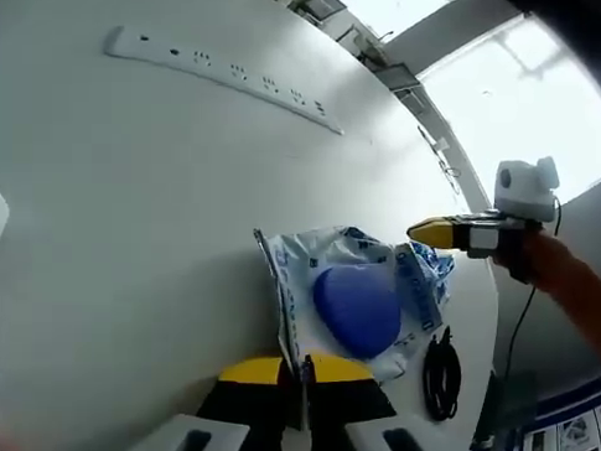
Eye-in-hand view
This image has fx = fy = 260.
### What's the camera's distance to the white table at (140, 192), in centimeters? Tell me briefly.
I'd say 11.7 cm.

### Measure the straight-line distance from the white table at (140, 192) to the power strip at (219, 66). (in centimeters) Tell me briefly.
Just about 16.9 cm.

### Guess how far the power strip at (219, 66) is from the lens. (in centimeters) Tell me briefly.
21.2 cm from the camera.

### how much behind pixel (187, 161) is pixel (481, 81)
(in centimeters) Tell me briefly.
The gap is 162.6 cm.

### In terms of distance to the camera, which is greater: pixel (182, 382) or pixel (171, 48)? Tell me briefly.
Pixel (171, 48) sits farther back.

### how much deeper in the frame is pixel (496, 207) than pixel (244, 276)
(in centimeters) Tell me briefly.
That's about 11.4 cm.

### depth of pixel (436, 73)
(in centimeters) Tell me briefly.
I'd estimate 210.0 cm.

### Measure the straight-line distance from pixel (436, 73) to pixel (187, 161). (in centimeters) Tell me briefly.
My estimate is 289.9 cm.

